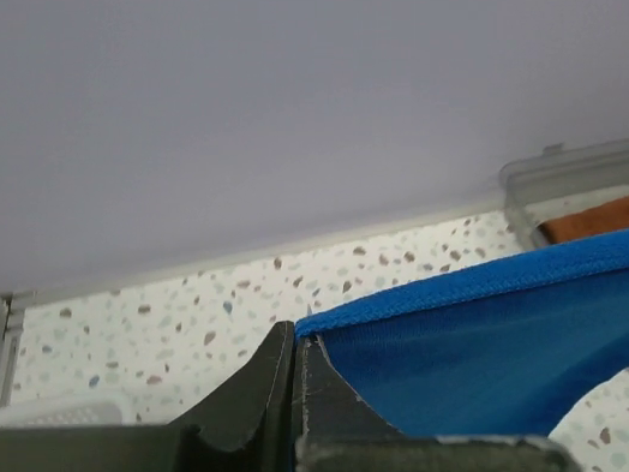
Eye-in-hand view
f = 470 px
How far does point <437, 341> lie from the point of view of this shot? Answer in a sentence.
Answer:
The camera is 15.0 cm from point <437, 341>.
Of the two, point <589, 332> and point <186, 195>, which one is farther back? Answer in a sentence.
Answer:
I'd go with point <186, 195>.
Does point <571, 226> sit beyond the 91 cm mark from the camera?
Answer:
no
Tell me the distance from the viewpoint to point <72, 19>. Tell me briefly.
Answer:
Maybe 45.5 cm.
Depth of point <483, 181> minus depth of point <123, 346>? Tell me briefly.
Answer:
About 11.1 cm further away.
